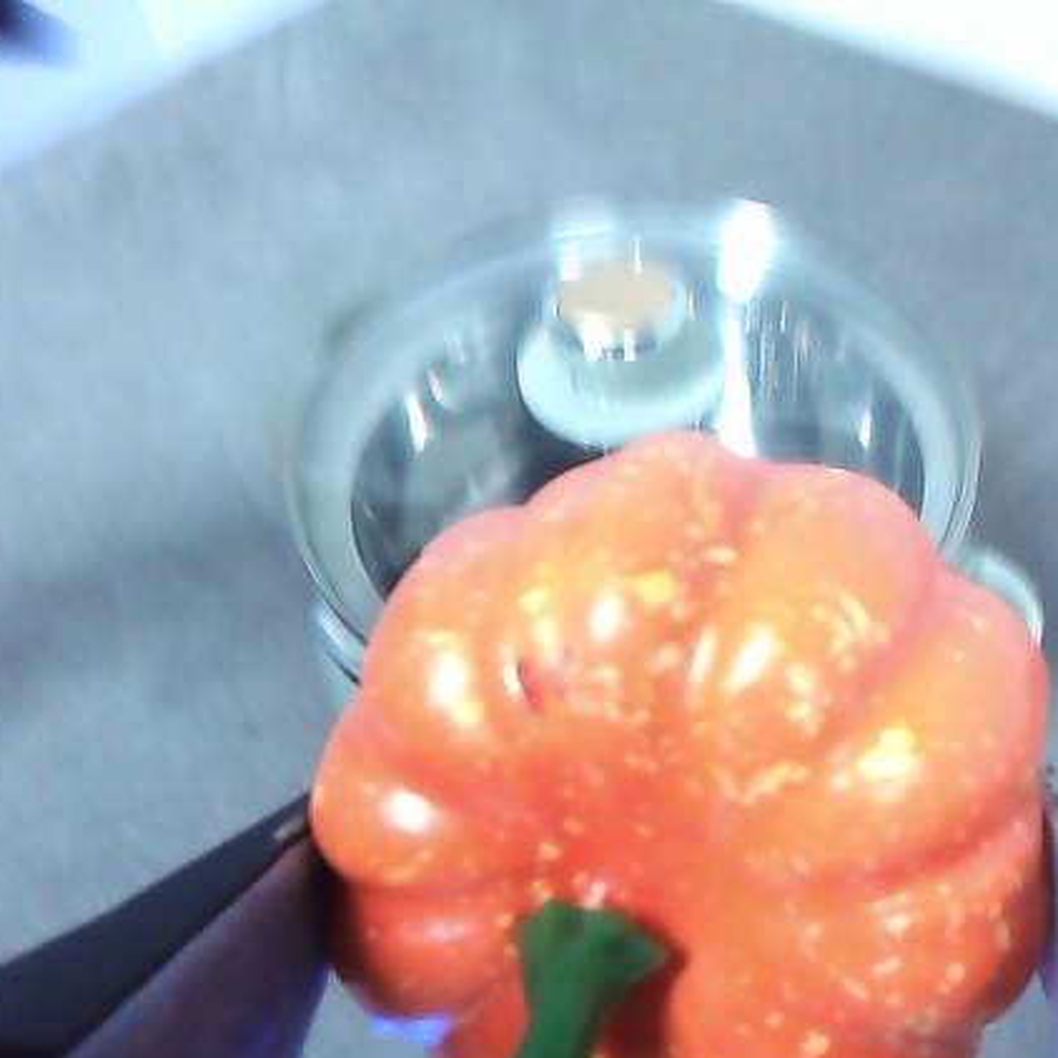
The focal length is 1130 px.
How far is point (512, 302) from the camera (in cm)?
46.0
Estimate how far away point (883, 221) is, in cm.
69.7
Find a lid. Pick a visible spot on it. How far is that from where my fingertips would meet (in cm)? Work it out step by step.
Where the fingertips would meet: pixel (683, 815), depth ~ 13.4 cm
Lid: pixel (590, 332), depth ~ 35.3 cm
Forward = object depth - fingertip depth = 35.3 - 13.4 = 21.9 cm
Right of the fingertips ~ -2.9 cm
Down from the fingertips ~ -10.9 cm
Total distance = sqrt(forward**2 + right**2 + down**2) = sqrt(21.9**2 + (-2.9)**2 + (-10.9)**2) = 24.6 cm
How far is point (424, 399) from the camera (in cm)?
45.9
